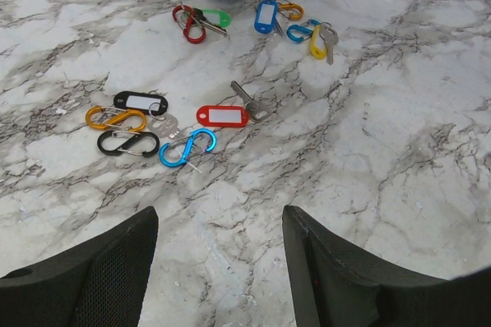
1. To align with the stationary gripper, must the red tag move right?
Yes
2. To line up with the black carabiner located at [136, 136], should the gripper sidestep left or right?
Left
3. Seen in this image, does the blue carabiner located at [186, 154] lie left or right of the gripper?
Left
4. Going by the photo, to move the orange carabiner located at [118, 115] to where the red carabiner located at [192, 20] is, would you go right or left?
Right
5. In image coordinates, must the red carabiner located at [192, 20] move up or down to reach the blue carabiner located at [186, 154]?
Down
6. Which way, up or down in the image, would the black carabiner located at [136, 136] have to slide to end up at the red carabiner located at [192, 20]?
Up
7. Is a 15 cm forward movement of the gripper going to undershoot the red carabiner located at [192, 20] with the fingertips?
Yes
